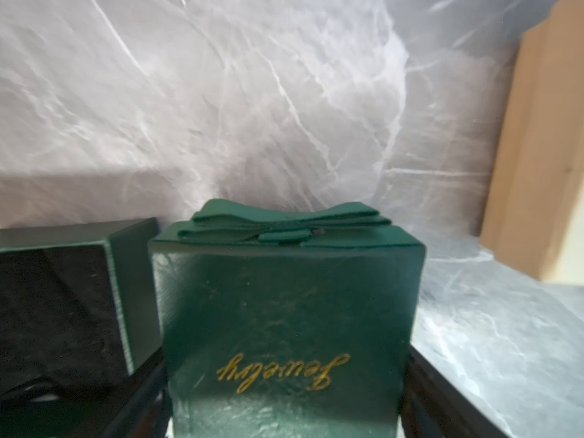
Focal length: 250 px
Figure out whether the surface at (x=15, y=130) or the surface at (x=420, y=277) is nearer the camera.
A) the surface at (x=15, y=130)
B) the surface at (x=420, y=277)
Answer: B
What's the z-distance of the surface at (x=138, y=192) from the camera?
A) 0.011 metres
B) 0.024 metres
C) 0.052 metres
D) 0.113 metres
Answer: D
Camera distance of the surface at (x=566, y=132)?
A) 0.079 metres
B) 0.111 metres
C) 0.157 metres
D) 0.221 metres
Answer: A
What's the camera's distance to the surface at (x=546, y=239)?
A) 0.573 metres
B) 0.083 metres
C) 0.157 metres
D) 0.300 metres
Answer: B
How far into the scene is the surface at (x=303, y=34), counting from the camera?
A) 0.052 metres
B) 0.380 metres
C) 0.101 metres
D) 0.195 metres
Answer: C
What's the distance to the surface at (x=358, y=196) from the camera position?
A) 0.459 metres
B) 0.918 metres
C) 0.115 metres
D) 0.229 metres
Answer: C
